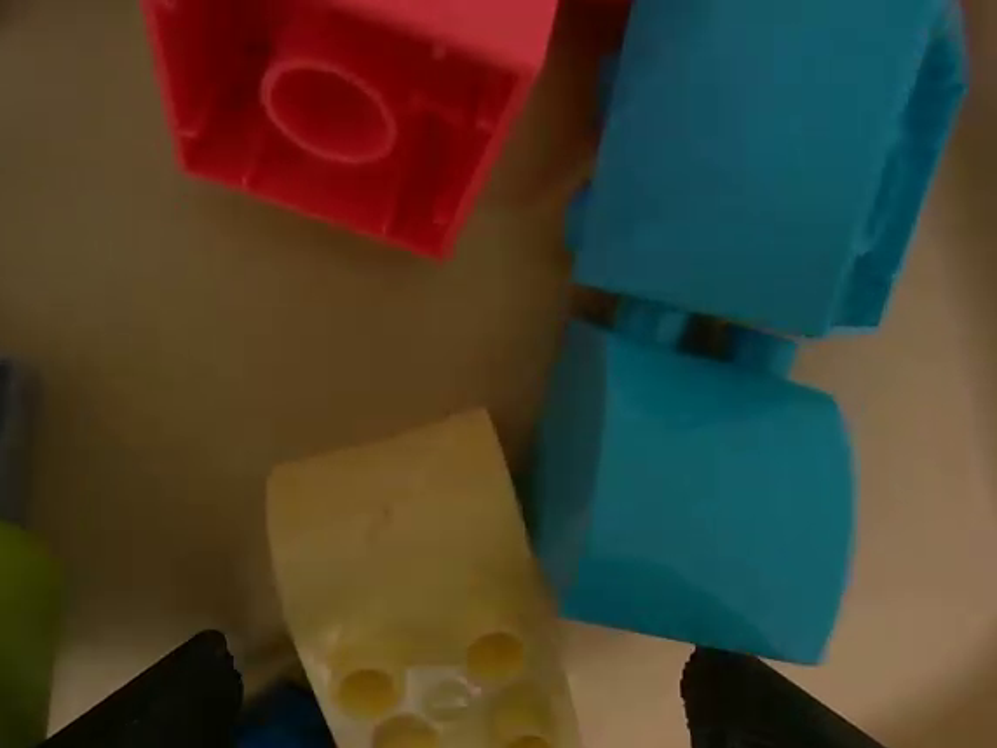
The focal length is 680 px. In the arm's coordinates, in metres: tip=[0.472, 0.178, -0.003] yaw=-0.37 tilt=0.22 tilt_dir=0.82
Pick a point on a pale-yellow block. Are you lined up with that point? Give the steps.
Pale-yellow block: pixel (424, 602)
Spot straight below the gripper: (457, 672)
Offset right in the picture ≈ -0.004 m
Offset up in the picture ≈ 0.014 m
Picture right, in the arm's axes = (cos(yaw), sin(yaw)) = (cos(-0.37), sin(-0.37)) = (0.932, -0.362)
Picture up, in the arm's axes = (-sin(yaw), cos(yaw)) = (0.362, 0.932)
Move = offset right · picture right + offset up · picture up = -0.004 · (0.932, -0.362) + 0.014 · (0.362, 0.932) = (0.001, 0.014) m
New position = tip + move = (0.472, 0.178) + (0.001, 0.014) = (0.473, 0.192) m
Distance to move = √(0.001² + 0.014²) = 0.014 m
Lined up (within 0.02 m)? 0.014 < 0.02, so yes
